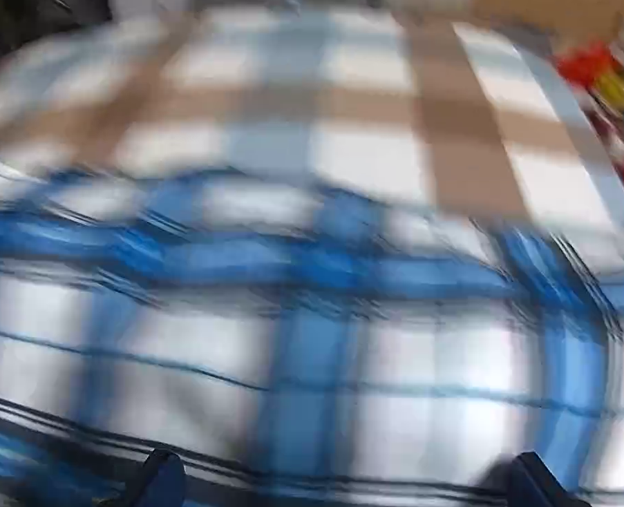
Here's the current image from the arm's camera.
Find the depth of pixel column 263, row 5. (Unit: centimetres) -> Approximately 96.9 cm
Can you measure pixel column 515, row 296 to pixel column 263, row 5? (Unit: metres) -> Approximately 1.075 m
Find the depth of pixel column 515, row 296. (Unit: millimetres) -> Approximately 145 mm
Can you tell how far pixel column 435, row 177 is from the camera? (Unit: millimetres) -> Approximately 250 mm
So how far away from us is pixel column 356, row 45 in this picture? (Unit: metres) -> Approximately 0.363 m
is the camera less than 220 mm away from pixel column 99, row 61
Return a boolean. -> False
